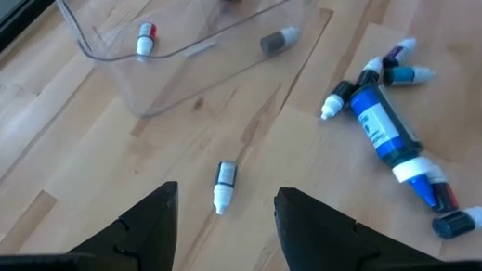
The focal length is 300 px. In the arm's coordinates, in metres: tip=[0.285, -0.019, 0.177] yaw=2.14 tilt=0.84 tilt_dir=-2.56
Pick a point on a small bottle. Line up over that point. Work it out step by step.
Small bottle: at (456, 224)
Where the gripper would land: (216, 260)
Error right in the image ~ 0.198 m
Error up in the image ~ 0.023 m
Image right, in the arm's axes = (cos(yaw), sin(yaw)) = (cos(2.14), sin(2.14)) = (-0.539, 0.842)
Image up, in the arm's axes = (-sin(yaw), cos(yaw)) = (-0.842, -0.539)
Move = error right * image right + error up * image up = 0.198 * (-0.539, 0.842) + 0.023 * (-0.842, -0.539) = (-0.126, 0.154) m
Goal = tip + move = (0.285, -0.019) + (-0.126, 0.154) = (0.159, 0.135) m
Length of the move = sqrt((-0.126)**2 + 0.154**2) = 0.199 m
Lined up already (within 0.02 m)? 0.199 >= 0.02, so no
